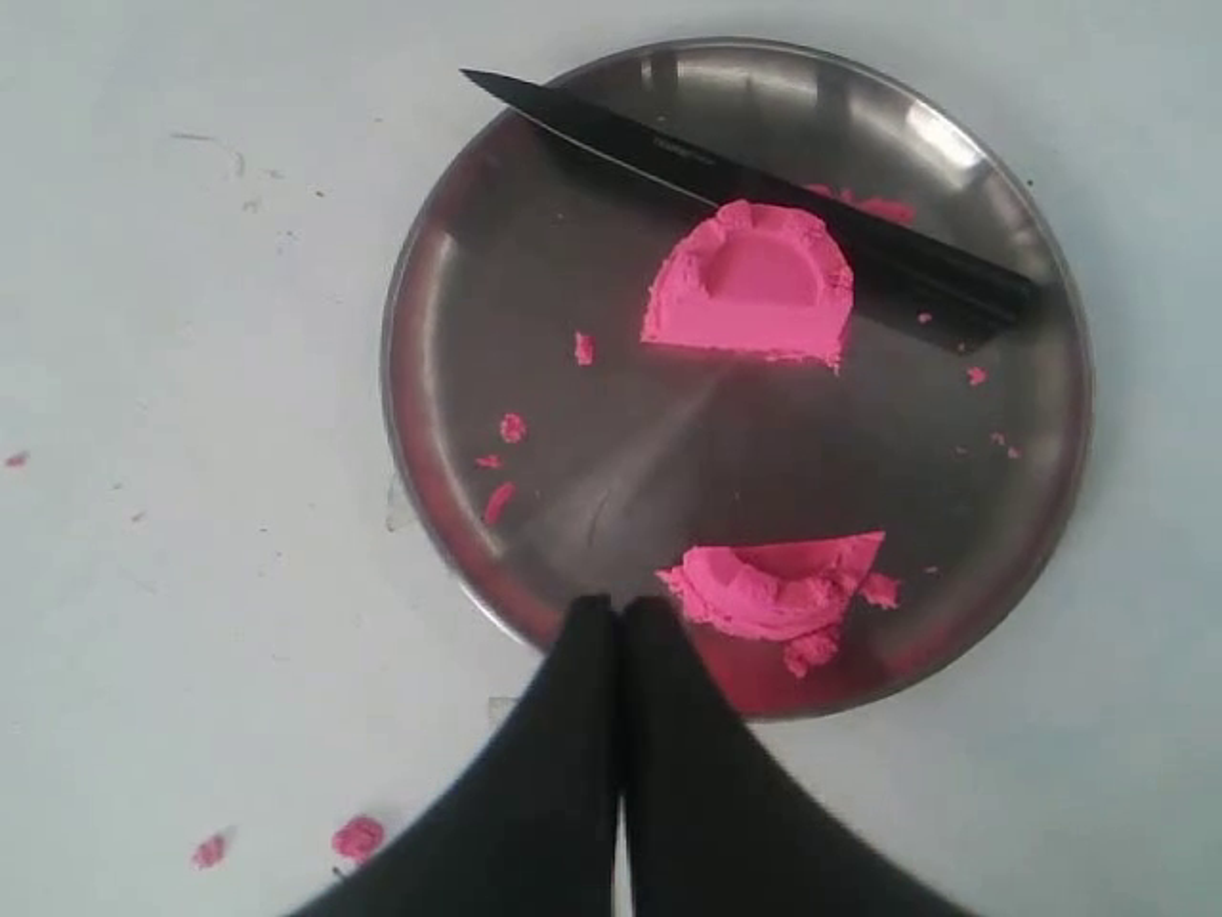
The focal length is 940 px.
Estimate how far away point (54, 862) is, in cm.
30.6
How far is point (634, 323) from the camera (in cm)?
36.1
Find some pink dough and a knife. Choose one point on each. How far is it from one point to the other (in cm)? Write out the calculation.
Pink dough: pixel (757, 281), depth ≈ 33.9 cm
Knife: pixel (936, 268), depth ≈ 36.2 cm
Gap across the image ≈ 7.3 cm
Depth gap = 36.2 - 33.9 = 2.3 cm
Straight-line distance = sqrt(gap across the image^2 + depth gap^2) = sqrt(7.3^2 + 2.3^2) = 7.7 cm
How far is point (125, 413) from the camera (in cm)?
34.8
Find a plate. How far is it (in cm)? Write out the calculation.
Location: (655, 453)
Edges: (402, 257), (1077, 478)
Span in the image = sqrt((1077 - 402)^2 + (478 - 257)^2) = 710 px
True span ≈ 25.9 cm
Distance from the camera = focal length * true span / span in the image = 940 * 25.9 / 710 = 34.3 cm
